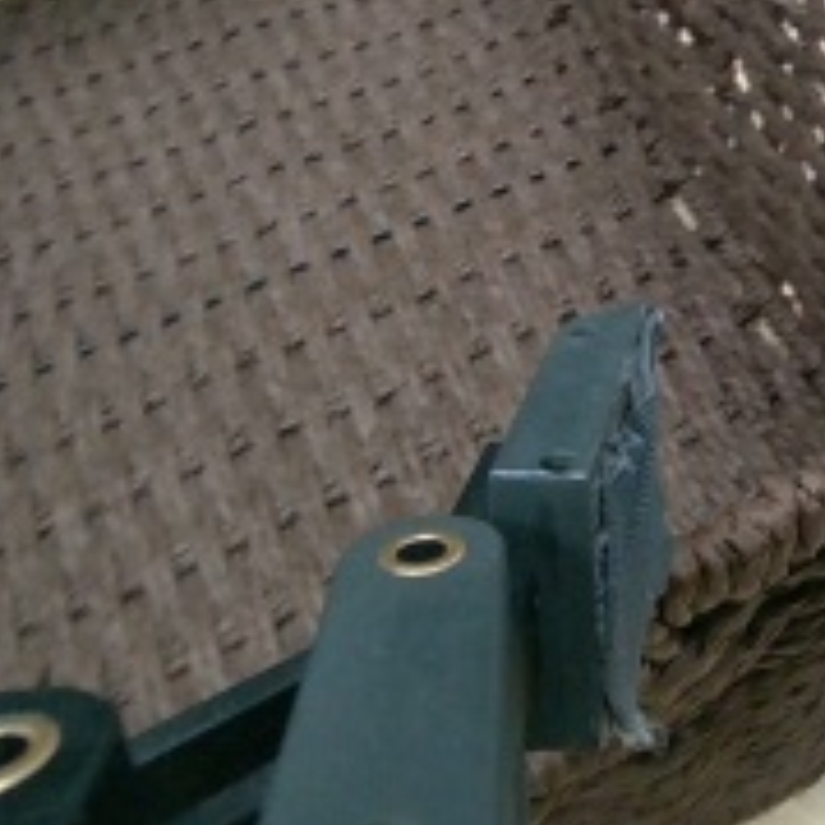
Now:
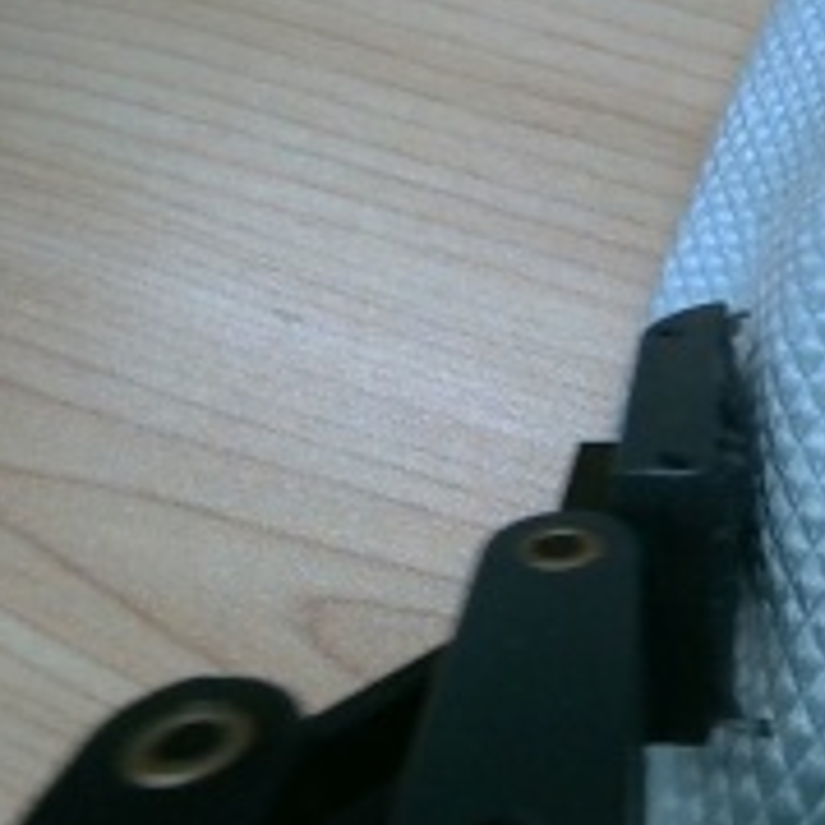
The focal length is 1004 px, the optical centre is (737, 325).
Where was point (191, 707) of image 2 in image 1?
on the gripper
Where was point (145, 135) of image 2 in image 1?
out of view
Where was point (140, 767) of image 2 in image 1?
on the gripper
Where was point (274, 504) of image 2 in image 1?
out of view
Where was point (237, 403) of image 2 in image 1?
out of view
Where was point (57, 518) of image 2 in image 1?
out of view
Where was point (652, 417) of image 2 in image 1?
on the gripper
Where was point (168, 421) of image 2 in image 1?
out of view
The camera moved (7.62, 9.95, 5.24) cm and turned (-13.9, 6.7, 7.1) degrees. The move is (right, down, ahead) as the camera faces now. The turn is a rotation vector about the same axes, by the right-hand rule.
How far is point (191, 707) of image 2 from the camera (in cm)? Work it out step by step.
Same point in image 1: it moves with the camera, so can't triangulate
Depth by eye: about 5.9 cm
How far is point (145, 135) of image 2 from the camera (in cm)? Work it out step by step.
Same point in image 1: out of view, so can't triangulate
Depth by eye: about 14.7 cm
